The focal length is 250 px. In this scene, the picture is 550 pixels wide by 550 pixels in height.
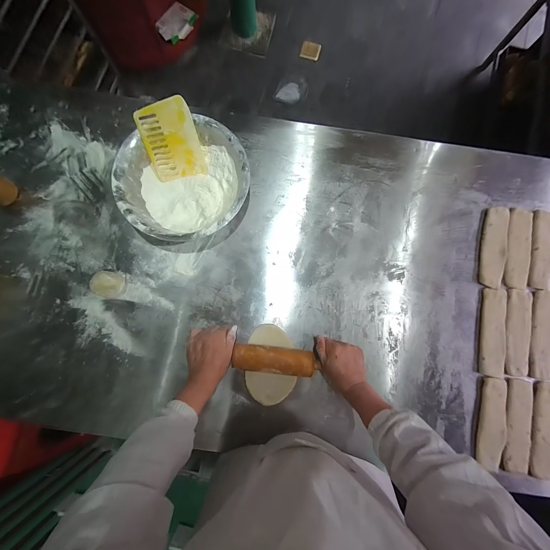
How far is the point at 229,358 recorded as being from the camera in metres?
0.500

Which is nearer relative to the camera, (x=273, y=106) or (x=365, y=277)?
(x=365, y=277)

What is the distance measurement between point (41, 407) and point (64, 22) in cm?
156.4

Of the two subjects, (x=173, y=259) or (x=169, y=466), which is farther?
(x=173, y=259)

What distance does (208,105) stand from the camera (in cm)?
152.0

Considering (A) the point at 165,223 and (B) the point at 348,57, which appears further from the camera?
(B) the point at 348,57

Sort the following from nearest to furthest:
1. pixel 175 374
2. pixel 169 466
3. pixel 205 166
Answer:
pixel 169 466, pixel 175 374, pixel 205 166

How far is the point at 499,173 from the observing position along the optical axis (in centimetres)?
64.7

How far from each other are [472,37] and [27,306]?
268.3 centimetres

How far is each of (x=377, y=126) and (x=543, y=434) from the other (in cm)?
169.2

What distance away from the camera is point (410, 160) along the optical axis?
0.644 metres

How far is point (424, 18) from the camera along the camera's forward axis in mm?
1592

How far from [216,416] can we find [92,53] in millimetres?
1767

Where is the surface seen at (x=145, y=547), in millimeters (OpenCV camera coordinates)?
(-139, 293, 266)

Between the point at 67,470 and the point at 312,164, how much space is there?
59.33 inches

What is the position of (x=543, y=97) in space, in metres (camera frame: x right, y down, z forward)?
(1.157, -0.764, 1.066)

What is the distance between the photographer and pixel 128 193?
541 millimetres

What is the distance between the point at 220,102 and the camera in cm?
153.6

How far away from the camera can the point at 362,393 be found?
461 mm

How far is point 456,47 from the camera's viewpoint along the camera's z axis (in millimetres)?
1617

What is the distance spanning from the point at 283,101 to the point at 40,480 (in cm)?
219.7

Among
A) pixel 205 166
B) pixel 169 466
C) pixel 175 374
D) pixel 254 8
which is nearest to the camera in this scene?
pixel 169 466

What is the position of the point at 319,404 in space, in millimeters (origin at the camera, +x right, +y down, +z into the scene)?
(98, 288, 551)
